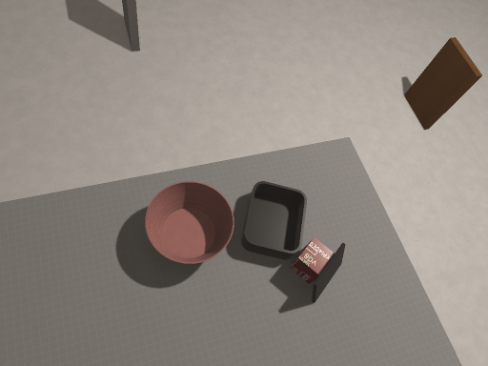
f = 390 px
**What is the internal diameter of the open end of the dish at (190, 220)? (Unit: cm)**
15

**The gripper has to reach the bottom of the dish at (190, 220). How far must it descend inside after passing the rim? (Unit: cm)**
6

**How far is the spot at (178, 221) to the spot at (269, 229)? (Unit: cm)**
17

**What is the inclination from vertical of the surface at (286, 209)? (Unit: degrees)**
90

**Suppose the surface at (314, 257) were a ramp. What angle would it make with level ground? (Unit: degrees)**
0

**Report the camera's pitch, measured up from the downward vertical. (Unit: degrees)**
29

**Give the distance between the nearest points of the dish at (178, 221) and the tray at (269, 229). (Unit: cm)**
3

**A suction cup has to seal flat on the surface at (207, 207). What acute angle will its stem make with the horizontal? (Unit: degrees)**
28

